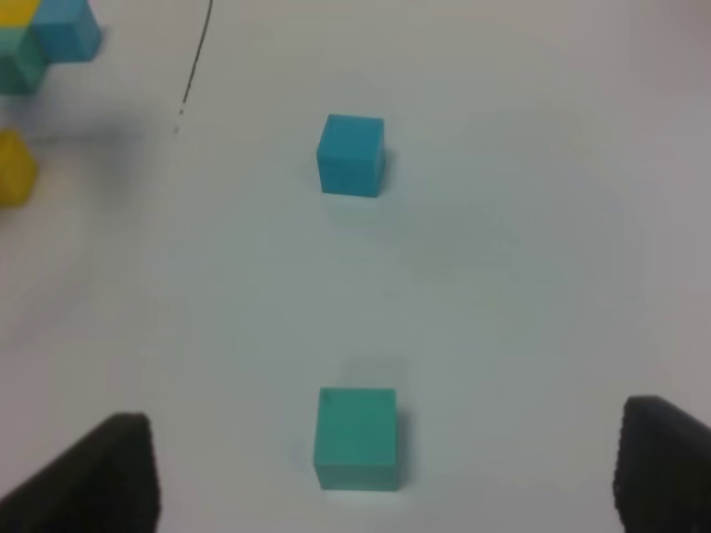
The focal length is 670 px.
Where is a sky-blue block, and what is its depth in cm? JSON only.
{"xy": [352, 154], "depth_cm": 42.6}
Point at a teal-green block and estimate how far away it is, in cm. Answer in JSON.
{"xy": [356, 438], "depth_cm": 31.3}
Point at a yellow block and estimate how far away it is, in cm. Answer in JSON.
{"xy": [13, 168], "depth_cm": 44.3}
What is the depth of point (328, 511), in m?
0.327
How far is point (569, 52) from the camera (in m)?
0.553
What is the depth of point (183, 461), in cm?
34.3
